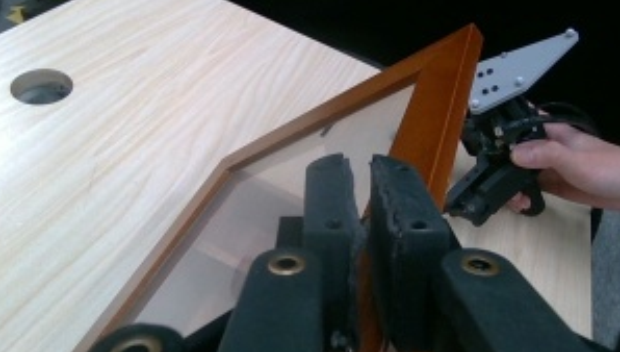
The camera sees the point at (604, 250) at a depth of 149.8 cm.
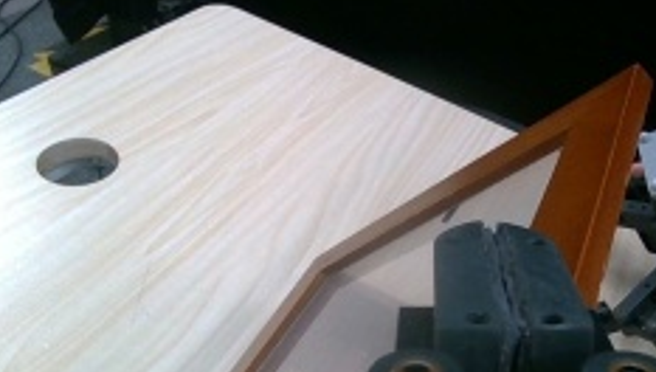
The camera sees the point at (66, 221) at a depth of 40.9 cm.
